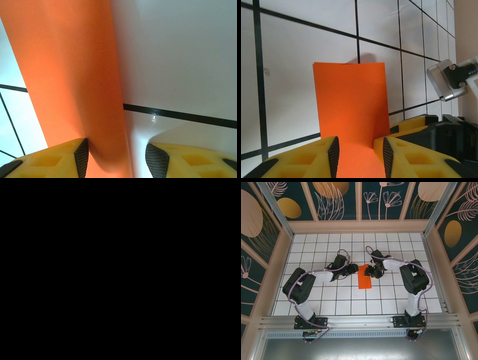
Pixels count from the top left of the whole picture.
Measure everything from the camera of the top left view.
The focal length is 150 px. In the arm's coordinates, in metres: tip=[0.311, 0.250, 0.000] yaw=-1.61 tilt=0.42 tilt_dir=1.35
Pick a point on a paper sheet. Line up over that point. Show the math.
Paper sheet: at (70, 74)
Where the gripper would land: (121, 144)
Error right in the image ≈ -0.020 m
Error up in the image ≈ 0.048 m
Image right, in the arm's axes = (cos(yaw), sin(yaw)) = (cos(-1.61), sin(-1.61)) = (-0.039, -0.999)
Image up, in the arm's axes = (-sin(yaw), cos(yaw)) = (0.999, -0.039)
Move = error right · image right + error up · image up = -0.020 · (-0.039, -0.999) + 0.048 · (0.999, -0.039) = (0.049, 0.018) m
Goal = tip + move = (0.311, 0.250) + (0.049, 0.018) = (0.360, 0.268) m
Distance to move = √(0.049² + 0.018²) = 0.052 m
Lined up before moving (within 0.02 m)? 0.052 ≥ 0.02, so no
